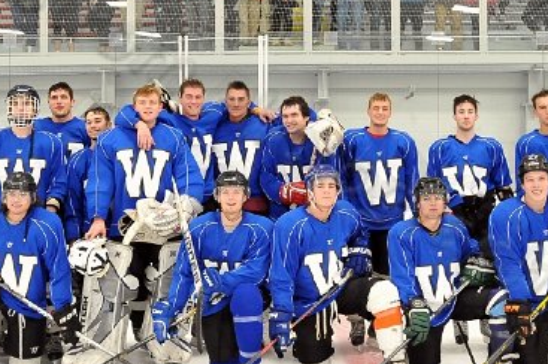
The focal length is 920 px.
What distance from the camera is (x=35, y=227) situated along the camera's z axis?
385cm

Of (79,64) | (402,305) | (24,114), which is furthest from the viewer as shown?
(79,64)

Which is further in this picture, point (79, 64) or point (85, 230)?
point (79, 64)

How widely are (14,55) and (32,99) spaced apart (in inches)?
110

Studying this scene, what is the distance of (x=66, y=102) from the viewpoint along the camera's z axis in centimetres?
501

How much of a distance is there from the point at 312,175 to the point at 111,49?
3655mm

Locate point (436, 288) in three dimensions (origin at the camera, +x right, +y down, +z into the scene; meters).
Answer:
(0.66, 0.43, 3.75)

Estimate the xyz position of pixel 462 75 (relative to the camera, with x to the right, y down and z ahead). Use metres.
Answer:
(1.47, -0.83, 7.15)

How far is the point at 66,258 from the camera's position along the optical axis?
12.6ft

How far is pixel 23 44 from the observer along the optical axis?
23.2ft

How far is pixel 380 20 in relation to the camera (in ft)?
24.2

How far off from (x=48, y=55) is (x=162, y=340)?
378 cm

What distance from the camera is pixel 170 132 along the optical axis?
14.0 ft

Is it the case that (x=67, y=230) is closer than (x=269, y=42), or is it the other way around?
(x=67, y=230)

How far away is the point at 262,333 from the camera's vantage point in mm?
3732

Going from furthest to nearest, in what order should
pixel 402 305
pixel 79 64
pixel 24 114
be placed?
pixel 79 64, pixel 24 114, pixel 402 305

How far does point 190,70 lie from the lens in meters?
6.96

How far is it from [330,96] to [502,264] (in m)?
3.83

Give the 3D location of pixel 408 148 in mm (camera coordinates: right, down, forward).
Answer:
(668, -167, 4568)

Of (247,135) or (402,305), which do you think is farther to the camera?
(247,135)

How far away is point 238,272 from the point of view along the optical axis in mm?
3716

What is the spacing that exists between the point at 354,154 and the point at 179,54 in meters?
2.80

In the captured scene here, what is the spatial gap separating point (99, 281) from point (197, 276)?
1.52 ft
